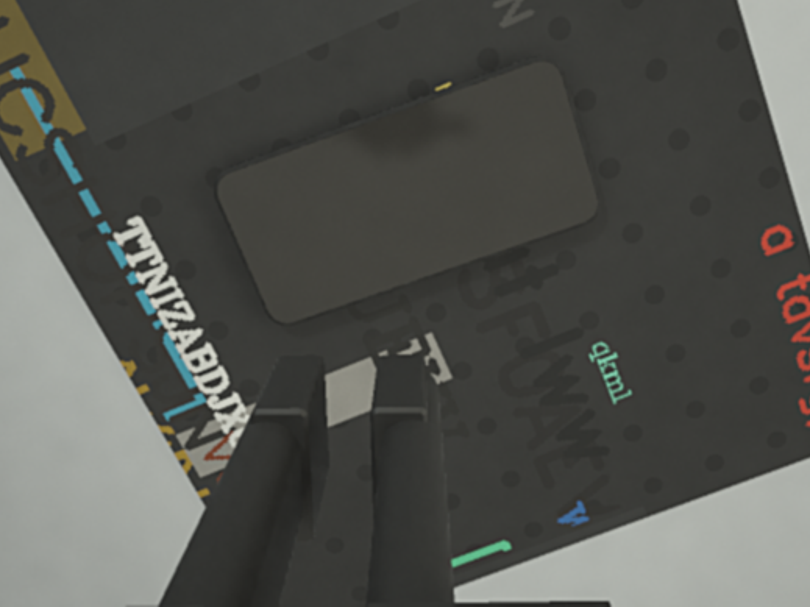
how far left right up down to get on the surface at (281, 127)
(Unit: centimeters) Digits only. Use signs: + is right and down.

-4.2, -3.1

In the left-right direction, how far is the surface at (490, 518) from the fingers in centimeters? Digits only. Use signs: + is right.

4.4

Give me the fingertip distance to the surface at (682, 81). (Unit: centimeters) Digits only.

21.2

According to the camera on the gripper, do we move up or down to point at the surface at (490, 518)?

down

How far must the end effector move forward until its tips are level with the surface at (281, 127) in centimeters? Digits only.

17.2

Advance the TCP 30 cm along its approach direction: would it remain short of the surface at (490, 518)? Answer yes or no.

No

